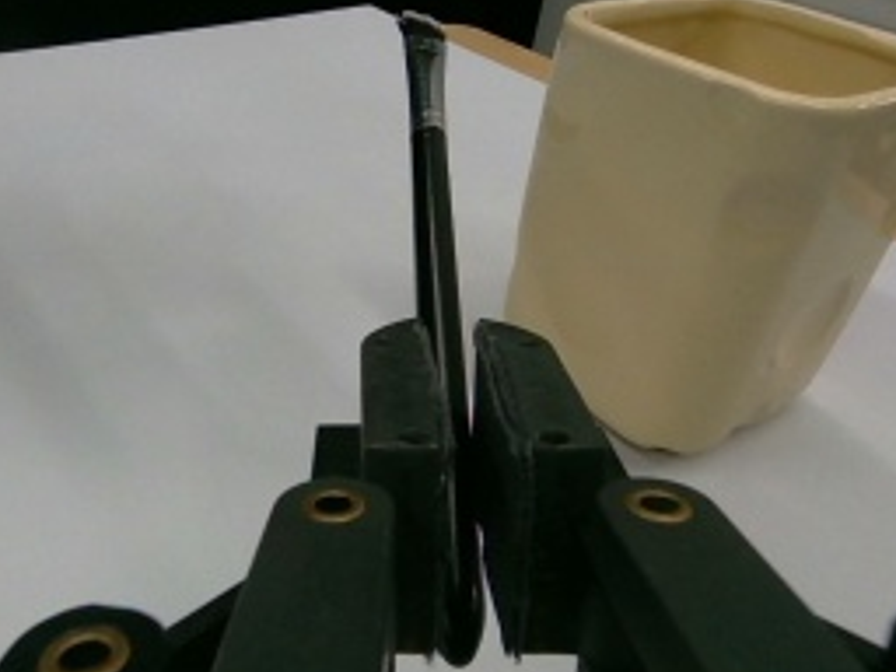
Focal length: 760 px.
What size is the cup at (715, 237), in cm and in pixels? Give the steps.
True size: about 13.3 cm
Opposite edges: (656, 446), (782, 5)
Apparent size = sqrt((782 - 656)^2 + (446 - 5)^2) = 459 px
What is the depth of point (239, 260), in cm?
29.6
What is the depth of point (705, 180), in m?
0.170
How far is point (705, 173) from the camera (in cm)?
17.0
